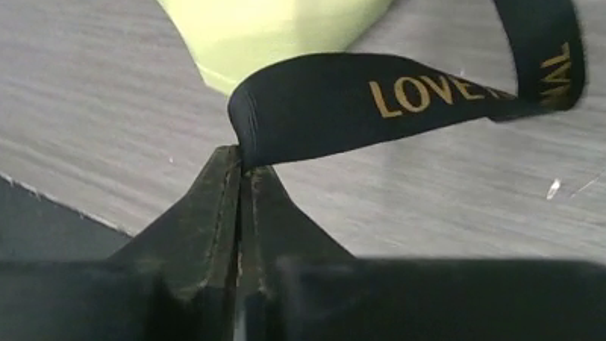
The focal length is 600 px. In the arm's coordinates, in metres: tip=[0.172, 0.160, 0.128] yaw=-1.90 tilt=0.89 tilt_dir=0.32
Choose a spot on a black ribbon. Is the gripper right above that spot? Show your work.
Black ribbon: at (311, 106)
Spot straight below the gripper: (417, 90)
Gap right in the image ≈ 0.020 m, after correcting for the viewing angle (in raw pixels, the point is left of the landing spot)
Gap up in the image ≈ 0.018 m, after correcting for the viewing angle (in raw pixels, the point is below the landing spot)
Image right, in the arm's axes = (cos(yaw), sin(yaw)) = (cos(-1.90), sin(-1.90)) = (-0.323, -0.946)
Image up, in the arm's axes = (-sin(yaw), cos(yaw)) = (0.946, -0.323)
Move = gap right × image right + gap up × image up = 0.020 × (-0.323, -0.946) + 0.018 × (0.946, -0.323) = (0.011, -0.025) m
New position = tip + move = (0.172, 0.160) + (0.011, -0.025) = (0.183, 0.135) m
Distance to move = √(0.011² + (-0.025)²) = 0.027 m
Lined up (within 0.02 m)? 0.027 ≥ 0.02, so no
